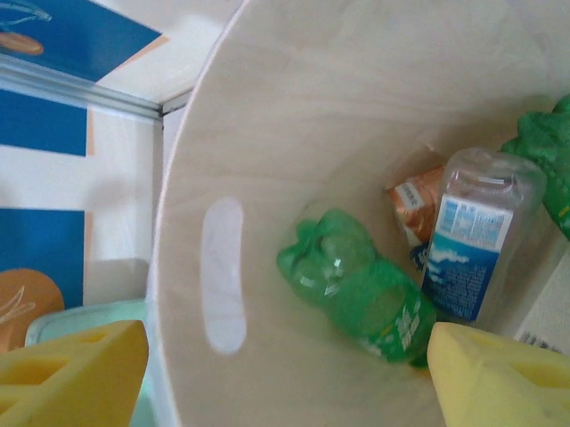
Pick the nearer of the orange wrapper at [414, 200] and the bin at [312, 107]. The bin.
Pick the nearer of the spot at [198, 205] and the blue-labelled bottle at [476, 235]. The spot at [198, 205].
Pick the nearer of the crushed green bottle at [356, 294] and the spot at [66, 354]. The spot at [66, 354].
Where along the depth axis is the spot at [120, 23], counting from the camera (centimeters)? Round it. 49 cm.
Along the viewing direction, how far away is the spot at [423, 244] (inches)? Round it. 11 in.
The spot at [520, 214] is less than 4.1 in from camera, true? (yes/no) No.
